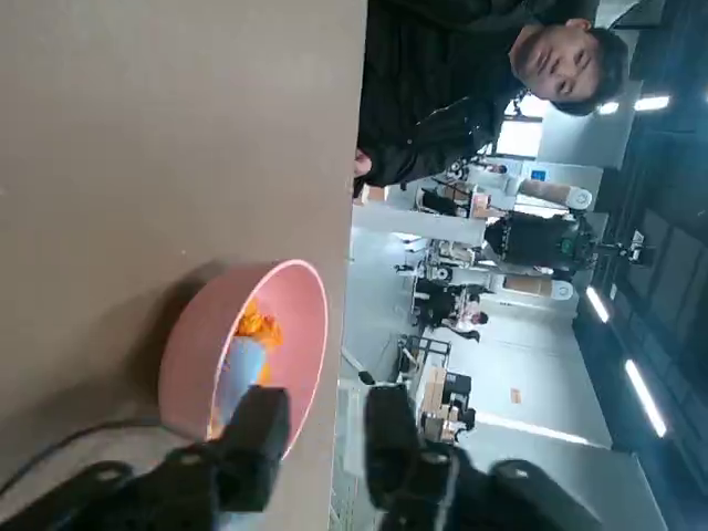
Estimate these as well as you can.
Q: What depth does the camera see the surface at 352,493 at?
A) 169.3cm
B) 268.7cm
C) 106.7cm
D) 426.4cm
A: B
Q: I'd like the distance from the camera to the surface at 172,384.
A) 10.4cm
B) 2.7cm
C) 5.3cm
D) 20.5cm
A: D
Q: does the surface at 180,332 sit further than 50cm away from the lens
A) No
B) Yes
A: A
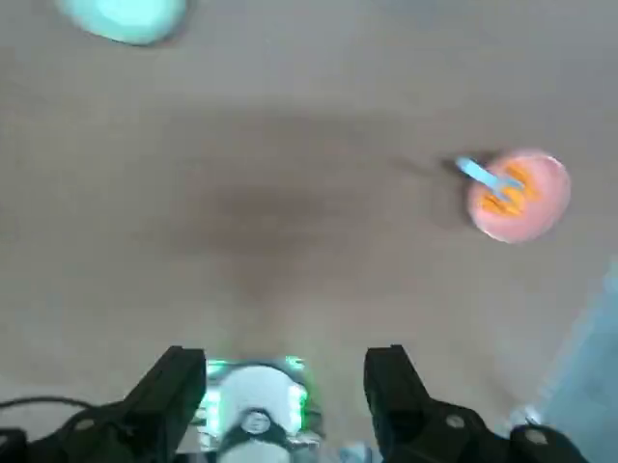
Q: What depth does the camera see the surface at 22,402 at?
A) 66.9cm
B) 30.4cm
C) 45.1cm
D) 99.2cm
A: A
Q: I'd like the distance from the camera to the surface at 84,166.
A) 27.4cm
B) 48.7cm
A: B
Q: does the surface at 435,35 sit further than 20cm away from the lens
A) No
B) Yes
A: B
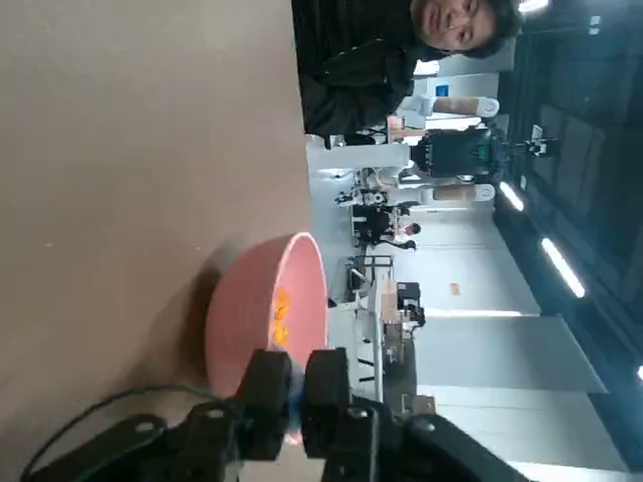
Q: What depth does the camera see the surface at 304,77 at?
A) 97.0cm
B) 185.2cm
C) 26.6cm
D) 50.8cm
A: A
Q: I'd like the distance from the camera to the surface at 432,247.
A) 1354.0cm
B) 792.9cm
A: B
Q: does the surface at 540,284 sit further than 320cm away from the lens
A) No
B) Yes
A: B
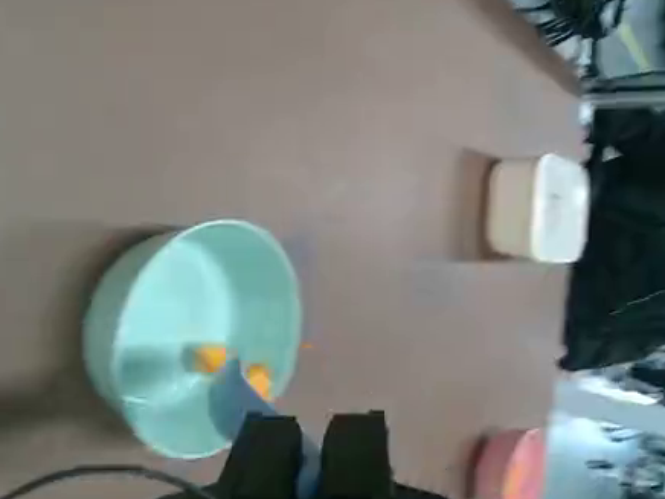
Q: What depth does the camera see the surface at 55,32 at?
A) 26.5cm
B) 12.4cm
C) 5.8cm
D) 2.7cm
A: A
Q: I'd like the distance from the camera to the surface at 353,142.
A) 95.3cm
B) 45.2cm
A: B
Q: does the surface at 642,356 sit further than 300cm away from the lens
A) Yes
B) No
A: B
